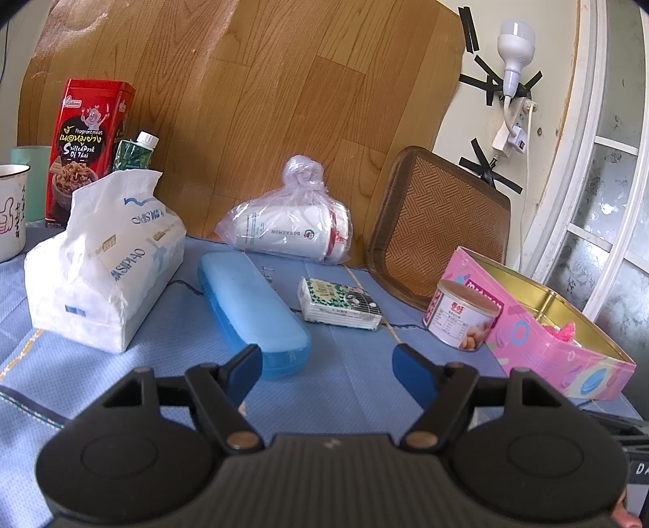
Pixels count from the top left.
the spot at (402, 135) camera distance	48.3 centimeters
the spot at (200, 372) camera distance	8.7 centimeters
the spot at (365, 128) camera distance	46.0 centimeters
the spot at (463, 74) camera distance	45.3 centimeters
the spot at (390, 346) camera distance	28.0 centimeters
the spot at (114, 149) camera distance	26.9 centimeters
